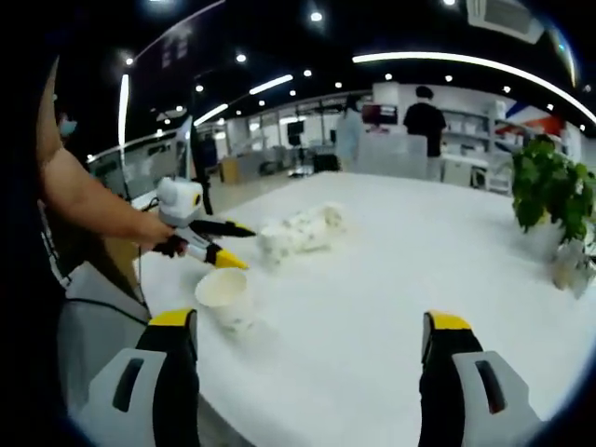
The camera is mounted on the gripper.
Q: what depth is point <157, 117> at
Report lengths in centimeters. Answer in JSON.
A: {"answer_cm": 367.4}
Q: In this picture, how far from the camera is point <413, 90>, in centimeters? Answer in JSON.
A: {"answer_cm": 346.1}
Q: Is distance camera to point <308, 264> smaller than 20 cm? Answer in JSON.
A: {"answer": false}
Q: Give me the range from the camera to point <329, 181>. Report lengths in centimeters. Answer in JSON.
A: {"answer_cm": 104.2}
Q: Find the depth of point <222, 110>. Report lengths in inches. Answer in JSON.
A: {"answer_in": 175.8}
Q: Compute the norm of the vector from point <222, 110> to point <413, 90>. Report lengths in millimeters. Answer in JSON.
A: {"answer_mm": 5077}
